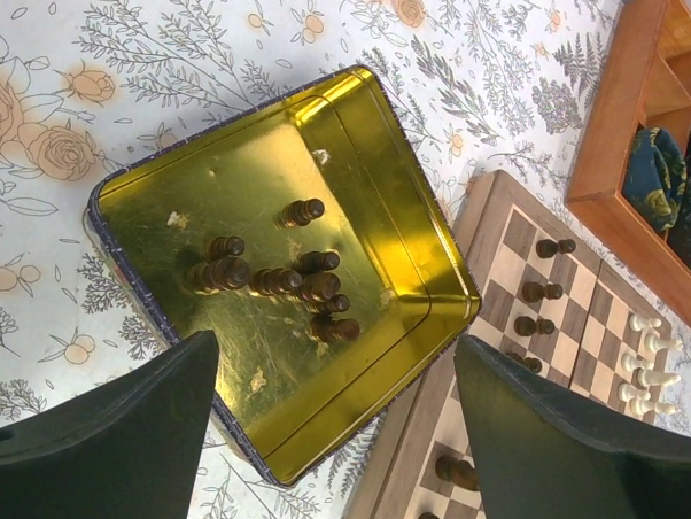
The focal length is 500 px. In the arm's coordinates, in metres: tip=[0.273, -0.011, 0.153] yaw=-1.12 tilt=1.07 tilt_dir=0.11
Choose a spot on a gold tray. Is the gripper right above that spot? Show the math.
Gold tray: pixel (201, 207)
Where the gripper would land: (204, 335)
Gap right in the image ≈ -0.005 m
Gap up in the image ≈ 0.070 m
Image right, in the arm's axes = (cos(yaw), sin(yaw)) = (cos(-1.12), sin(-1.12)) = (0.436, -0.900)
Image up, in the arm's axes = (-sin(yaw), cos(yaw)) = (0.900, 0.436)
Move = gap right × image right + gap up × image up = -0.005 × (0.436, -0.900) + 0.070 × (0.900, 0.436) = (0.061, 0.035) m
Goal = tip + move = (0.273, -0.011) + (0.061, 0.035) = (0.334, 0.024) m
Length of the move = √(0.061² + 0.035²) = 0.070 m
Lined up (within 0.02 m)? 0.070 ≥ 0.02, so no
